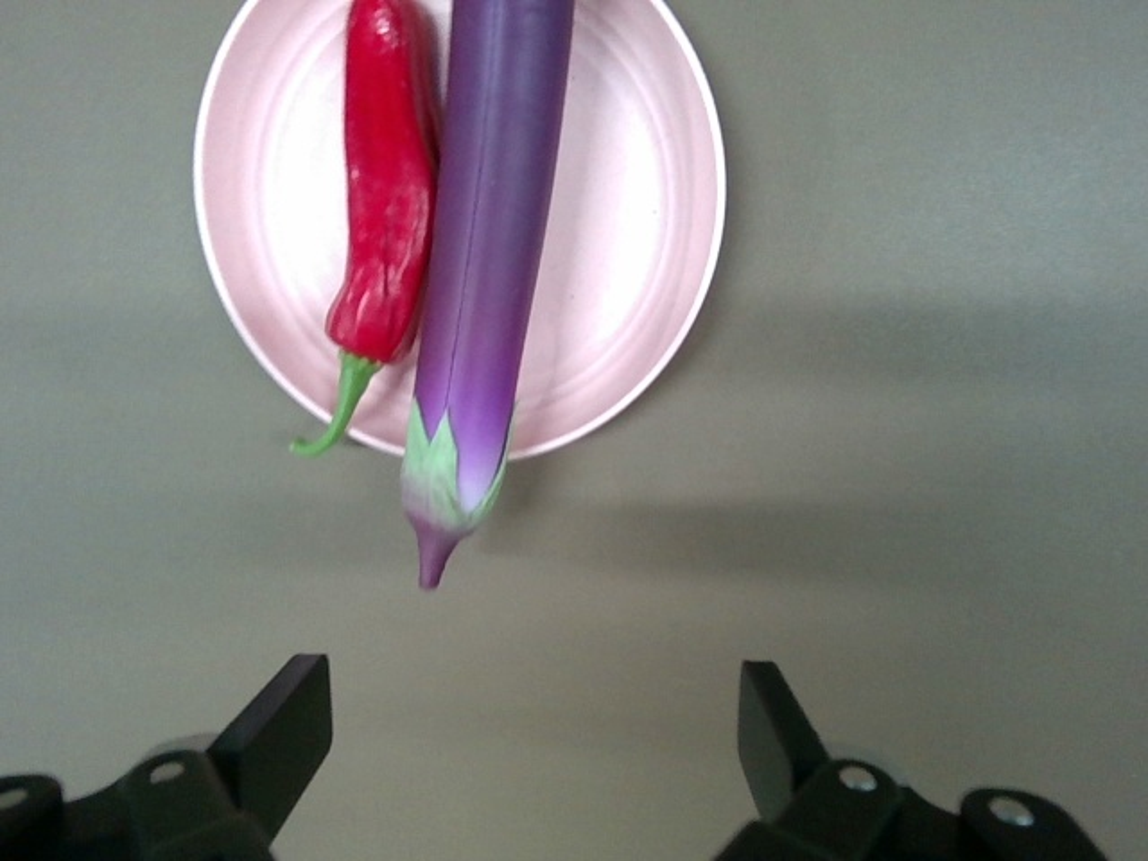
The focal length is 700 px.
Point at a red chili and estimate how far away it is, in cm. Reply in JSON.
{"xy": [388, 103], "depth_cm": 23.6}
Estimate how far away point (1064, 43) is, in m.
0.250
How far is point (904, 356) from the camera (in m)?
0.280
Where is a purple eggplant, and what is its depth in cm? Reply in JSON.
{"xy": [508, 70], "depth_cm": 21.3}
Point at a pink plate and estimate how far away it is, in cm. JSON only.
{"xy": [639, 192], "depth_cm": 26.9}
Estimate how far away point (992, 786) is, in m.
0.330
